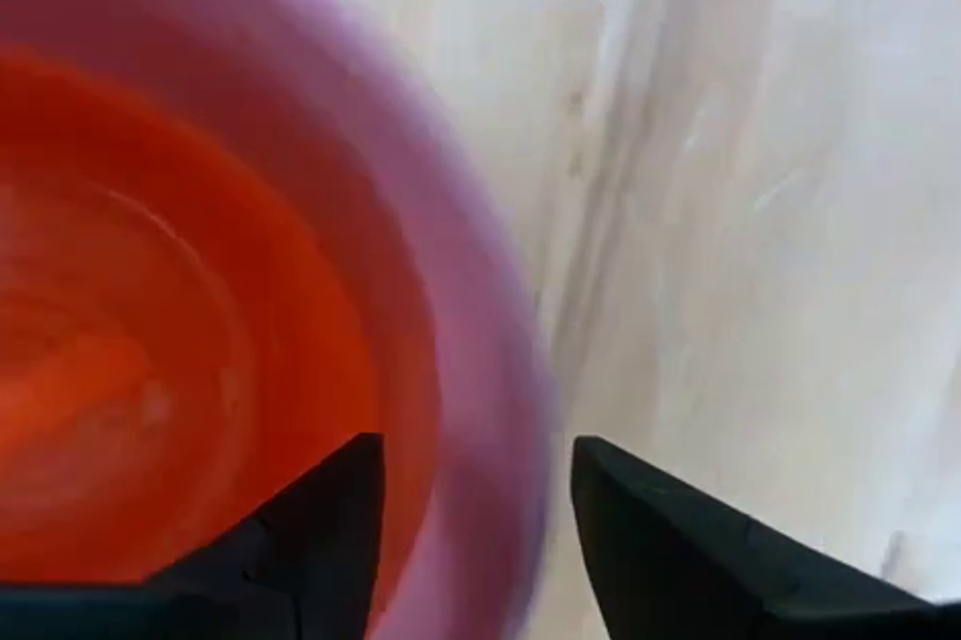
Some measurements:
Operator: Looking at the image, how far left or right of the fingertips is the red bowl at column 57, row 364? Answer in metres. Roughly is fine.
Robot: left: 0.10
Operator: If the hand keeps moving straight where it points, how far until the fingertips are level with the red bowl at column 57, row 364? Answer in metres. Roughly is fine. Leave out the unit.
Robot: 0.06
